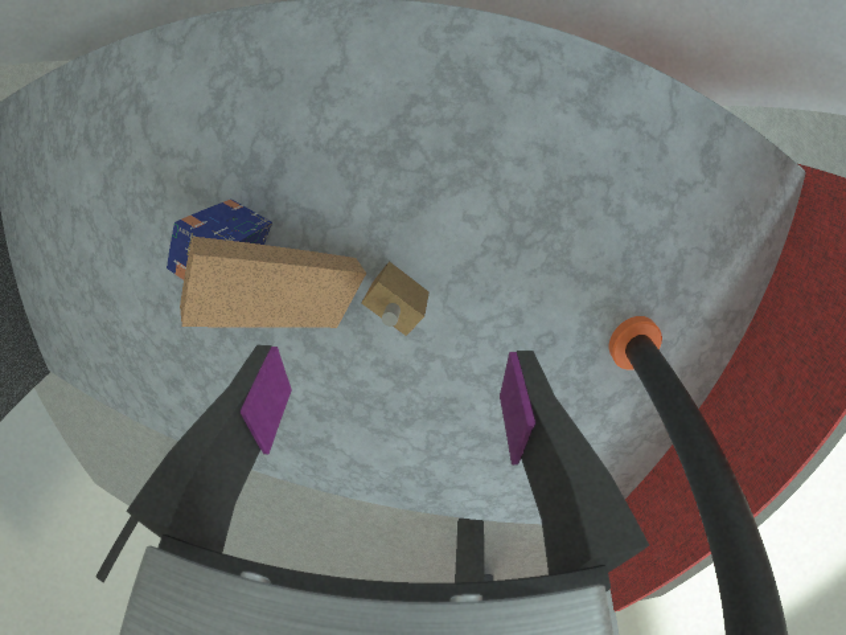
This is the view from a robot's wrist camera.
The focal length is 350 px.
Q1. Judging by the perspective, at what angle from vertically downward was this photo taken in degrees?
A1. 29

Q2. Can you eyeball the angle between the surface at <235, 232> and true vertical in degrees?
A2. 0

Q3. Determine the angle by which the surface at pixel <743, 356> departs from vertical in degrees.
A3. 0

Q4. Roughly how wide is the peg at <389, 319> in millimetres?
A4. 19

